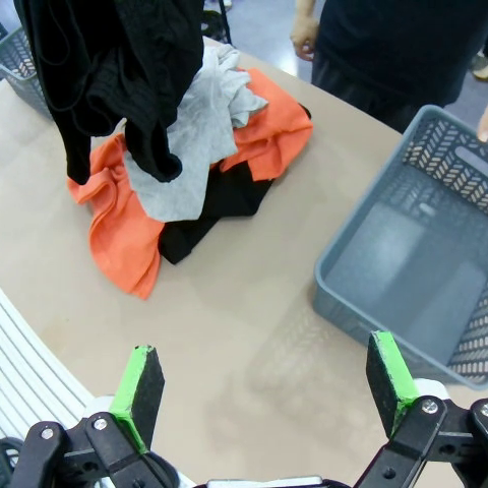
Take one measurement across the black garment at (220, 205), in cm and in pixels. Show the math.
Actual size ≈ 15.9 cm
Edge pixels: (173, 263), (249, 172)
Apparent size = sqrt((249 - 173)^2 + (263 - 172)^2) = 119 px
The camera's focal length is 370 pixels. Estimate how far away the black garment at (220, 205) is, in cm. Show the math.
Depth = focal length * actual size / apparent size = 370 * 15.9 / 119 = 49.4 cm
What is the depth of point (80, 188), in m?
0.46
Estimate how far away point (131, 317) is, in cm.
45.0
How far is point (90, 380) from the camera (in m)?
0.42
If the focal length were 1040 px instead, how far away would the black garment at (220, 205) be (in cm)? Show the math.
Depth = focal length * actual size / apparent size = 1040 * 15.9 / 119 = 139.0 cm
